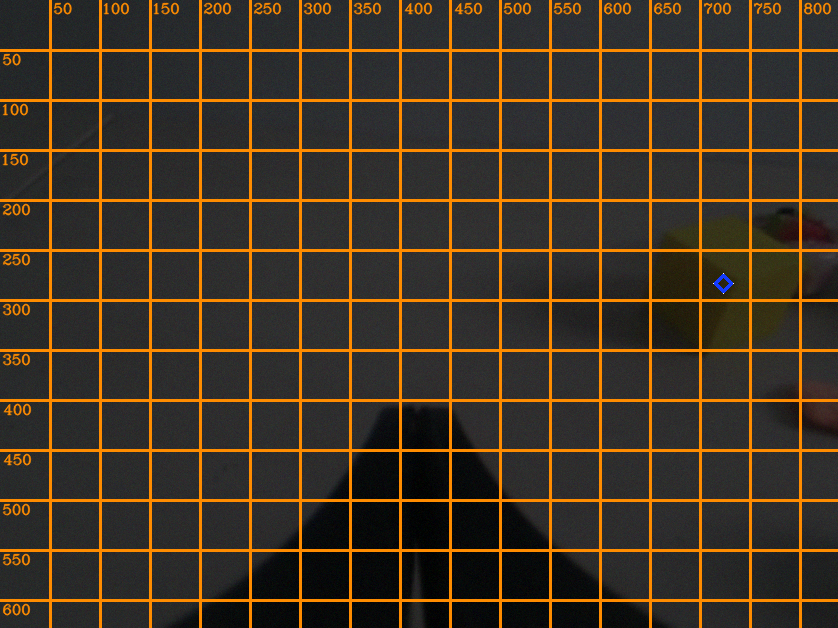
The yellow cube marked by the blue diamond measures 8.7 cm across.
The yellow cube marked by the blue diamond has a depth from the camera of 37.7 cm.
